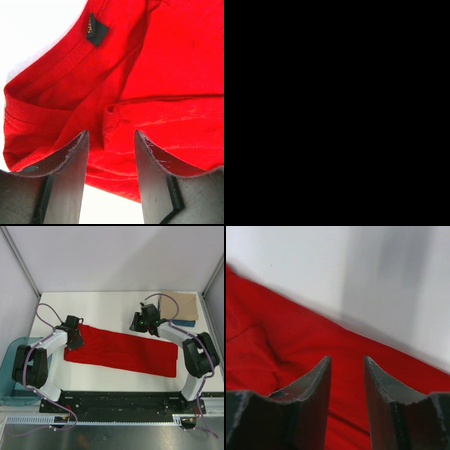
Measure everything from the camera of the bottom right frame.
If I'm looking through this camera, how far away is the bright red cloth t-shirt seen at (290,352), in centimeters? 27.1 centimeters.
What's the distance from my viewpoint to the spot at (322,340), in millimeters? 246 millimeters.
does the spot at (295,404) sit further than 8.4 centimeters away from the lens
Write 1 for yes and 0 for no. 0
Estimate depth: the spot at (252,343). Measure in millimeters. 300 millimeters.
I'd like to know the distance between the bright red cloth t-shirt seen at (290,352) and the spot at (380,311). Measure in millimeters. 145 millimeters.
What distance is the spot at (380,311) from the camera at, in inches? 8.4 inches.
